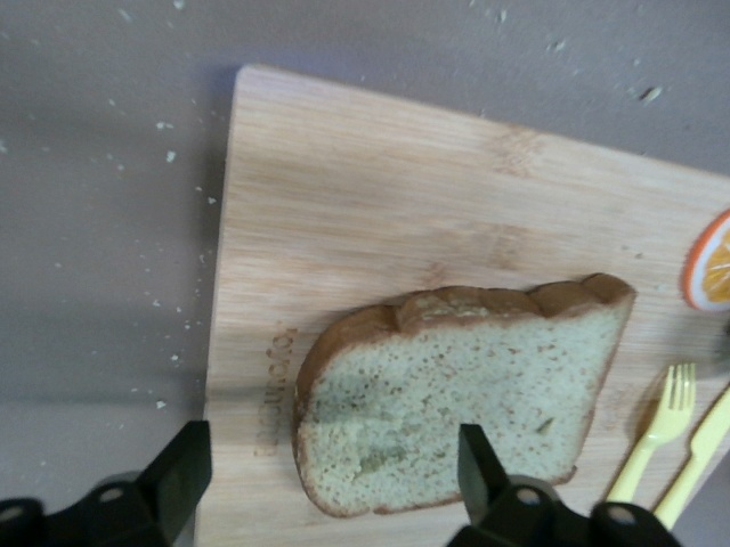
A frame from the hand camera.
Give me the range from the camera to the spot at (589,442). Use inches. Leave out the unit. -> 9.7
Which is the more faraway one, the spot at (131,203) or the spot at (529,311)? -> spot at (529,311)
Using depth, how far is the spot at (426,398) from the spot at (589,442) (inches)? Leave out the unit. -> 5.0
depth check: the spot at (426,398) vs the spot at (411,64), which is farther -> spot at (426,398)
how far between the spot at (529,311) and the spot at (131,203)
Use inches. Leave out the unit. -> 5.9
